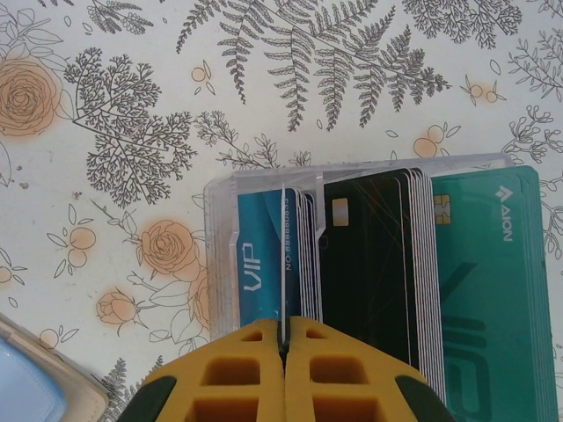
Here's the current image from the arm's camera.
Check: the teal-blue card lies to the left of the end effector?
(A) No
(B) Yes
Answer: A
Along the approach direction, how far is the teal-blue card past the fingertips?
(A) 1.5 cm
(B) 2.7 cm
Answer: B
